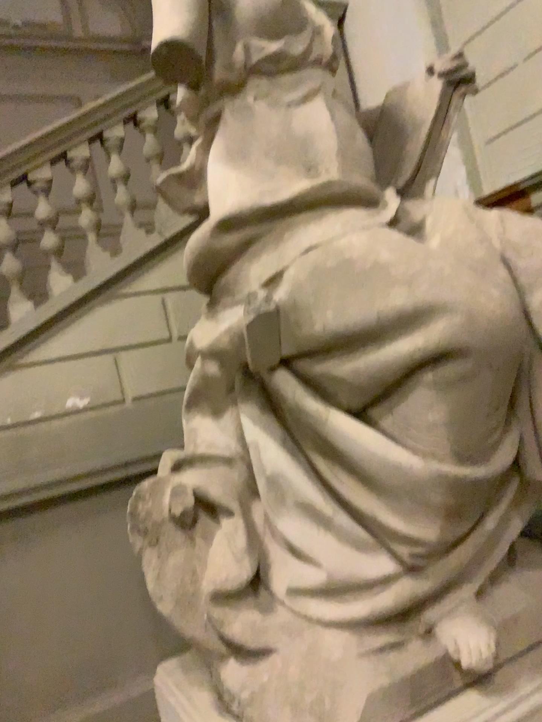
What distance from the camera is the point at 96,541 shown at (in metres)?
2.90

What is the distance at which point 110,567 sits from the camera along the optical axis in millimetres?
2906

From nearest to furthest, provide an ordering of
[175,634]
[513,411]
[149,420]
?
1. [513,411]
2. [175,634]
3. [149,420]

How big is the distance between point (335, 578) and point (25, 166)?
272 centimetres

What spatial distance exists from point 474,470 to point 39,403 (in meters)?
2.33

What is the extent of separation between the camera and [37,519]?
284 centimetres

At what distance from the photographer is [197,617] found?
1.93 meters

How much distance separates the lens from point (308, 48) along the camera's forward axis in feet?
6.63

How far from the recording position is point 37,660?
271 centimetres

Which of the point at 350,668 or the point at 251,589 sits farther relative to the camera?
the point at 251,589

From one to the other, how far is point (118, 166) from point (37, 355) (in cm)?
131

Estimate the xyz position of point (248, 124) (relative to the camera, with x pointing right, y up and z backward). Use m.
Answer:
(-0.07, 0.76, -2.00)

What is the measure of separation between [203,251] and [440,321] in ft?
2.62

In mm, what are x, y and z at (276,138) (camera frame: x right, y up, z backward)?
(23, 691, -1933)

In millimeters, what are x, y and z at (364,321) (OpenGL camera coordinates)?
(257, 86, -1638)

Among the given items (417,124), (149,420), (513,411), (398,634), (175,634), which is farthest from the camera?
(149,420)

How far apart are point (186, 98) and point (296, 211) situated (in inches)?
26.3

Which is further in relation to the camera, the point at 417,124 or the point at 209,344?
the point at 417,124

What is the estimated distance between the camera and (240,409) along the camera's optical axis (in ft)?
6.93

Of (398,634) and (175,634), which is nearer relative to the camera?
(398,634)

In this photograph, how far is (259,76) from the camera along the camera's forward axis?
6.59 ft

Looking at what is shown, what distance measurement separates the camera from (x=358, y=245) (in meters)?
1.69

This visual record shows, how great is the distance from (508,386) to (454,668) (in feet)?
2.80
